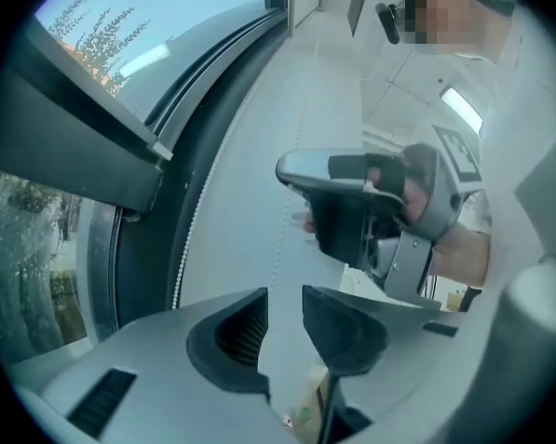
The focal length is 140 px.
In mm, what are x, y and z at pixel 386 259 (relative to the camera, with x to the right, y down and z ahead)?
(77, 27, 82)

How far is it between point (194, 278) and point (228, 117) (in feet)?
0.858

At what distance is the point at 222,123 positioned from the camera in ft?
0.609

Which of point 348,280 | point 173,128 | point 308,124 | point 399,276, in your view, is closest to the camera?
point 399,276

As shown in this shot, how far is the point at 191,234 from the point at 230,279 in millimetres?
88

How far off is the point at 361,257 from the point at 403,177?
3.10 inches

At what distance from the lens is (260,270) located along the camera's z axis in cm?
18.7

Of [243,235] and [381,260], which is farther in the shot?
[243,235]

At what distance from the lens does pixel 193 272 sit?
18.6 cm

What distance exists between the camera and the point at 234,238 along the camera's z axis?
192 millimetres

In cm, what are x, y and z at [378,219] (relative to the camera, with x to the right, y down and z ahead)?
(8.9, -0.2, 10.9)

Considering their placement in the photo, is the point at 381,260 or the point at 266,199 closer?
the point at 381,260

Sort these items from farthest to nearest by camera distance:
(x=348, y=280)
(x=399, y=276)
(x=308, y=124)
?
(x=348, y=280) → (x=308, y=124) → (x=399, y=276)

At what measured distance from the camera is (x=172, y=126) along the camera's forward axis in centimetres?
13.7

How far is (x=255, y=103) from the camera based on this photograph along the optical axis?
8.52 inches

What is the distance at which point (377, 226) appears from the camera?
111 millimetres

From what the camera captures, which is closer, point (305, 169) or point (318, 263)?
point (305, 169)

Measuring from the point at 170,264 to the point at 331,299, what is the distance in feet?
0.640

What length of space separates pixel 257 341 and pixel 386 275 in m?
0.101

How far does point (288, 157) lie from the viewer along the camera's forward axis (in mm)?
112

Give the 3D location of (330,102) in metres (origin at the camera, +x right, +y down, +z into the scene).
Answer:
(0.096, -0.224, 0.206)

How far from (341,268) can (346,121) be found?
9.63 inches

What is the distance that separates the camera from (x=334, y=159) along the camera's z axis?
0.091 meters
